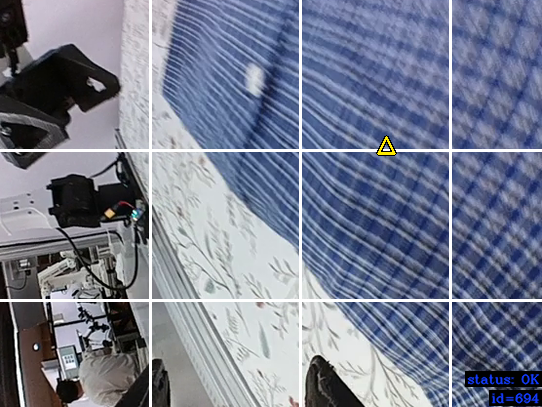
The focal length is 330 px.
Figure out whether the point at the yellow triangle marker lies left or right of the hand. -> right
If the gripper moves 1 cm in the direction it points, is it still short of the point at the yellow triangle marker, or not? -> yes
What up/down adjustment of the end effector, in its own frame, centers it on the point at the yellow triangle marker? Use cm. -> up by 6.4 cm
